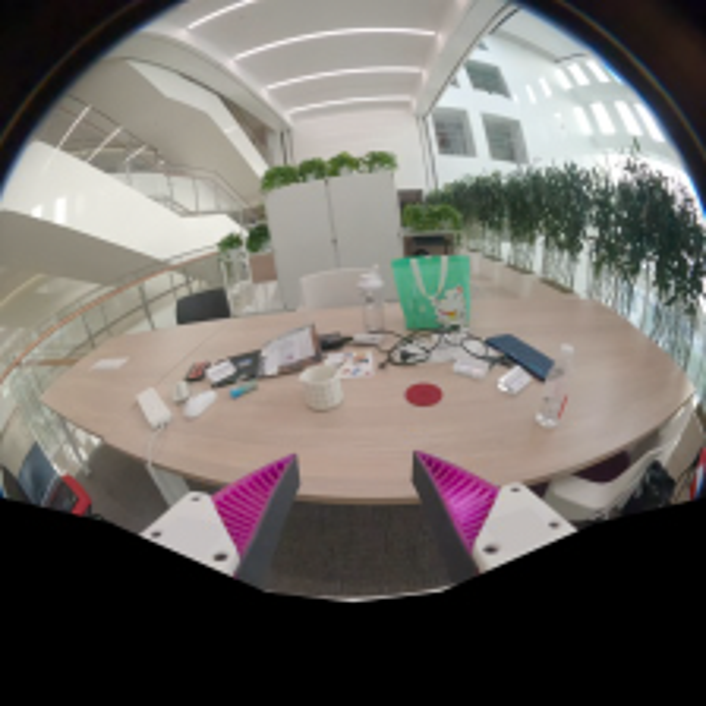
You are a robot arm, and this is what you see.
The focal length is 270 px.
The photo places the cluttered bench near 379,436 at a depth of 52.2 cm.
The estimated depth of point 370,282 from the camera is 88.1 cm.
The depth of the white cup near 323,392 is 59.6 cm.
